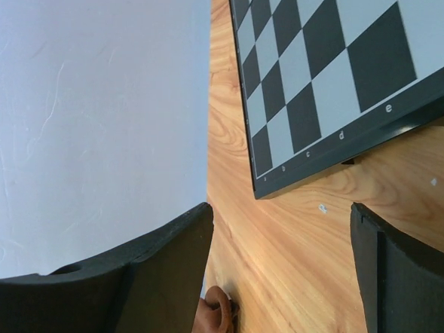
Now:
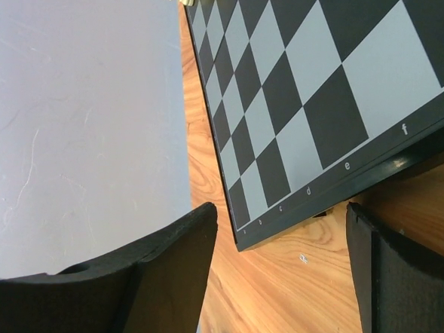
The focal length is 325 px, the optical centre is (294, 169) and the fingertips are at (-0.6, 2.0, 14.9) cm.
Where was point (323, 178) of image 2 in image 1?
[360, 121]
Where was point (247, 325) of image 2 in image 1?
[255, 273]
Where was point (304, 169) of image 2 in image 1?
[340, 113]
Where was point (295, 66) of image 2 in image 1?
[343, 5]
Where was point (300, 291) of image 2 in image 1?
[315, 241]
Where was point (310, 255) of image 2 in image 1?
[331, 205]
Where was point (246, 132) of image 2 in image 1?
[278, 78]
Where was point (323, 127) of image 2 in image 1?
[367, 68]
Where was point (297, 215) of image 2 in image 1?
[323, 162]
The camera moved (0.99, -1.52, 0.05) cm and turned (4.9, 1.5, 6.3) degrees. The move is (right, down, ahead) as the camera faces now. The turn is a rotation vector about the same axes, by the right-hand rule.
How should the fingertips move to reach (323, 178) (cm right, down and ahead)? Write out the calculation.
Same point in image 1: (360, 121)
Lens distortion: small
Without the rotation = (360, 121) rotated by (-4.9, -1.5, -6.3) degrees = (347, 143)
Disparity in y = 143 - 178 = -35 px
Pixels from centre = 143 - 169 = -26 px
Depth = (focal length × move down - pixels from centre × move ahead) / disparity = (325 × (-1.52) - (-26) × 0.05) / (-35) = (-494 - (-1.3)) / (-35) = -492.7 / (-35) = 14.1 cm
Right of the camera = (x - centre x) × depth / focal length = (323 - 294) × 14.1 / 325 = 1.3 cm
Down from the camera = (y - centre y) × depth / focal length = (178 - 169) × 14.1 / 325 = 0.4 cm
Offset = (right, down, depth) - fingertips = (1.3, 0.4, 14.1) - (-0.6, 2.0, 14.9) = (1.9, -1.6, -0.8) cm
If I closed now, would that point be between the fingertips? maybe
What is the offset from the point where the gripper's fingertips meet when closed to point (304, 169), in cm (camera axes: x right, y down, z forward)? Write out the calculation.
Same point in image 1: (340, 113)
Lens distortion: small
Without the rotation = (340, 113) rotated by (-4.9, -1.5, -6.3) degrees = (326, 137)
Disparity in y = 137 - 169 = -32 px
Pixels from centre = 137 - 169 = -32 px
Depth = (focal length × move down - pixels from centre × move ahead) / disparity = (325 × (-1.52) - (-32) × 0.05) / (-32) = (-494 - (-1.6)) / (-32) = -492.4 / (-32) = 15.4 cm
Right of the camera = (x - centre x) × depth / focal length = (304 - 294) × 15.4 / 325 = 0.5 cm
Down from the camera = (y - centre y) × depth / focal length = (169 - 169) × 15.4 / 325 = 0.0 cm
Offset = (right, down, depth) - fingertips = (0.5, 0.0, 15.4) - (-0.6, 2.0, 14.9) = (1.1, -2.0, 0.5) cm
If I closed now, would that point be between the fingertips? no
